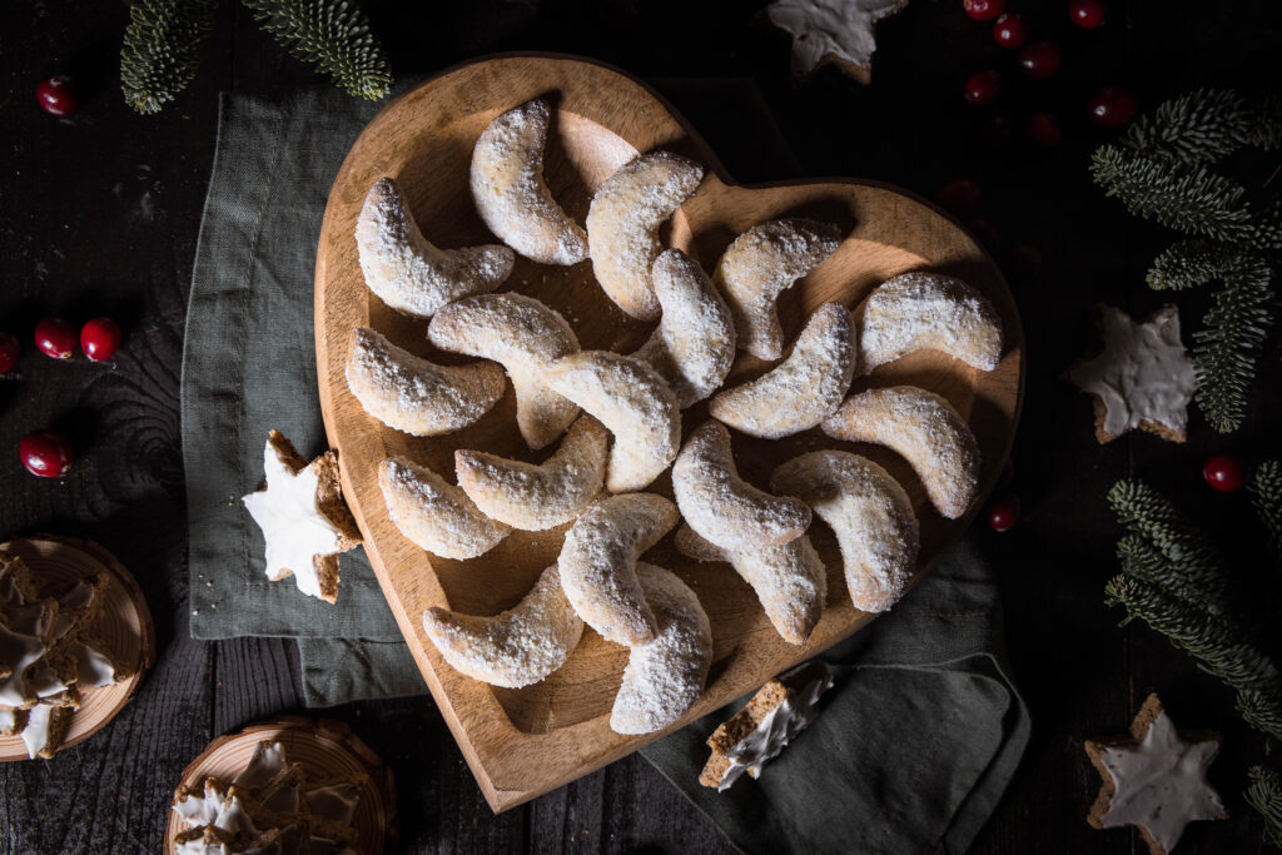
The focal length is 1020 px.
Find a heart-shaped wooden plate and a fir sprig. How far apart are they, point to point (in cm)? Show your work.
Heart-shaped wooden plate: at (705, 229), depth ≈ 38.0 cm
Fir sprig: at (1232, 342), depth ≈ 38.1 cm
Gap across the image ≈ 20.2 cm
Depth gap = 38.1 - 38.0 = 0.1 cm
Distance = √(gap across the image² + depth gap²) = √(20.2² + 0.1²) = 20.2 cm
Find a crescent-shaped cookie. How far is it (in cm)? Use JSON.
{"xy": [664, 657], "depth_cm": 35.8}
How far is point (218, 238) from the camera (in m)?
0.41
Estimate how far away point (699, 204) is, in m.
0.37
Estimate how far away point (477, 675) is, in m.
0.36
